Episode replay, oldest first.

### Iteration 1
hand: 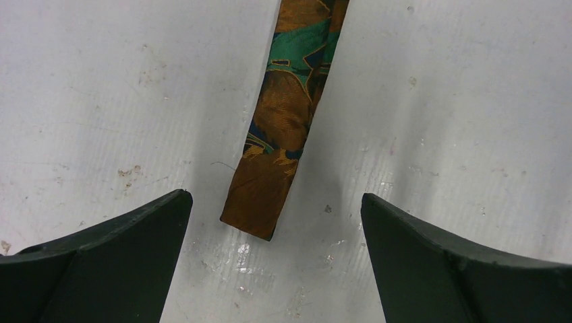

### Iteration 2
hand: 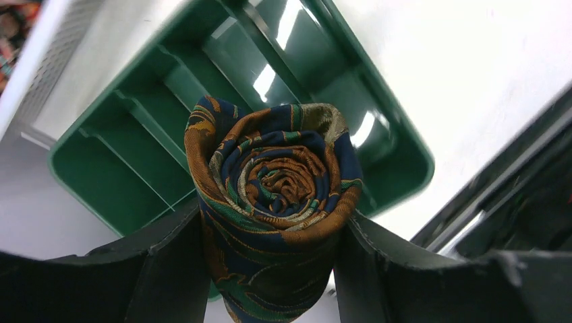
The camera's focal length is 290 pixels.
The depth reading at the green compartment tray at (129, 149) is 12 in.
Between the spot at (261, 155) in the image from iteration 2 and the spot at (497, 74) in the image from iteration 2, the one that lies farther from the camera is the spot at (497, 74) in the image from iteration 2.
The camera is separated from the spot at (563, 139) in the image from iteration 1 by 7 in.
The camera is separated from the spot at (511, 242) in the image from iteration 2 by 14 in.
